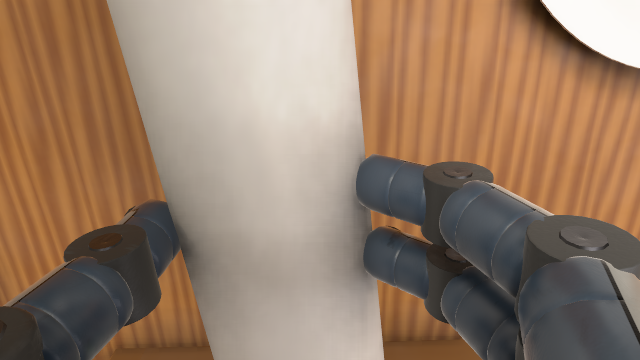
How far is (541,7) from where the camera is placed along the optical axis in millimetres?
260

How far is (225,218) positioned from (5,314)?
45mm

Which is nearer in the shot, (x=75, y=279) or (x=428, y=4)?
(x=75, y=279)

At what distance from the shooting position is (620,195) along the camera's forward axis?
30.9 cm

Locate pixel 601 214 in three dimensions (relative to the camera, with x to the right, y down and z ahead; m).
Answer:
(0.205, 0.025, 0.316)

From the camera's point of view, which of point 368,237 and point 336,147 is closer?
point 336,147

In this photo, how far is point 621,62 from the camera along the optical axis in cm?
25.4

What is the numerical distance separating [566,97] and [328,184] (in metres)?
0.243

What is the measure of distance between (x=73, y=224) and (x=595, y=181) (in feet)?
1.258

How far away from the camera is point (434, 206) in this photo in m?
0.101

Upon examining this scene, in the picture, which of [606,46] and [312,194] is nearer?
[312,194]

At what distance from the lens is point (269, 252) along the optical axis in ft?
0.345

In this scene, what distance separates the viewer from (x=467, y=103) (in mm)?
285

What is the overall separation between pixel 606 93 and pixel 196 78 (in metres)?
0.287

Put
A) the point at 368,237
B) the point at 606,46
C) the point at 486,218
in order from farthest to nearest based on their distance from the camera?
the point at 606,46
the point at 368,237
the point at 486,218

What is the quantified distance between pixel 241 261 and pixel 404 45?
8.17 inches

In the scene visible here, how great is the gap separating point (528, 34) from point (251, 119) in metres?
0.238

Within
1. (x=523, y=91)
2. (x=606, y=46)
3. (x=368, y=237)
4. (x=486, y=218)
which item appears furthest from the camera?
(x=523, y=91)

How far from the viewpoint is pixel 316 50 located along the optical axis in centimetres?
9.5

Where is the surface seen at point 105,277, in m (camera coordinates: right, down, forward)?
(-0.047, 0.021, 0.094)

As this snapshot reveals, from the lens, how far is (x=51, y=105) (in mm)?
291

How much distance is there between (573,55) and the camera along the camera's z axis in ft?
0.890

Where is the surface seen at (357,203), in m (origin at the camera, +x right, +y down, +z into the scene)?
(0.010, 0.006, 0.118)
